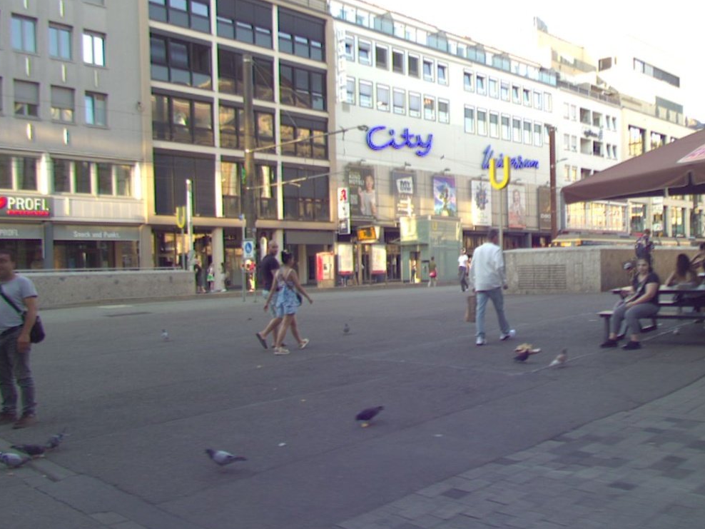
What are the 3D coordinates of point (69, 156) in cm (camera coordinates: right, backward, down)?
(-1449, -3983, -543)

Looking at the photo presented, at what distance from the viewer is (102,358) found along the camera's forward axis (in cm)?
1199

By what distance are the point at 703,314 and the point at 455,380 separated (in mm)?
5012

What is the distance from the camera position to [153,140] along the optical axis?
1686 inches

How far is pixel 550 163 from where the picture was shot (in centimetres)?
6030

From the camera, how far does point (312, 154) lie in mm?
49929

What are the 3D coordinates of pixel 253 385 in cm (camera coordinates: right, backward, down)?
(-117, -898, 144)

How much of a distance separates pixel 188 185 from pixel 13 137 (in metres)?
8.30

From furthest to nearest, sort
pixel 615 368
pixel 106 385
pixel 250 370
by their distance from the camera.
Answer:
pixel 250 370
pixel 106 385
pixel 615 368

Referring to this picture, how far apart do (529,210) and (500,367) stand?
59371mm

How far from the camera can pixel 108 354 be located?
12532 mm

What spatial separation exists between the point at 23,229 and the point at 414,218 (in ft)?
89.4

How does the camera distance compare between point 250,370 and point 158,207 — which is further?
point 158,207

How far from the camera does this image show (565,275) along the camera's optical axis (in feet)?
70.7

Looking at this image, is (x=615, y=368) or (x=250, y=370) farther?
(x=250, y=370)

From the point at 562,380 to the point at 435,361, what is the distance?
225cm

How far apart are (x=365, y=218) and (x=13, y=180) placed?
2191cm

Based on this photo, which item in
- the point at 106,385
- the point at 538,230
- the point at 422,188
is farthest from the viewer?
the point at 538,230

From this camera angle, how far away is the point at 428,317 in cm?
1665

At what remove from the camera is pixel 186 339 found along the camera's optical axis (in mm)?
14302

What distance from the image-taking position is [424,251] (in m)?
48.5

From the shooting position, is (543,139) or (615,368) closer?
(615,368)

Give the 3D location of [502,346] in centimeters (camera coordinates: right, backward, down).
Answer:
(233, -1078, 124)
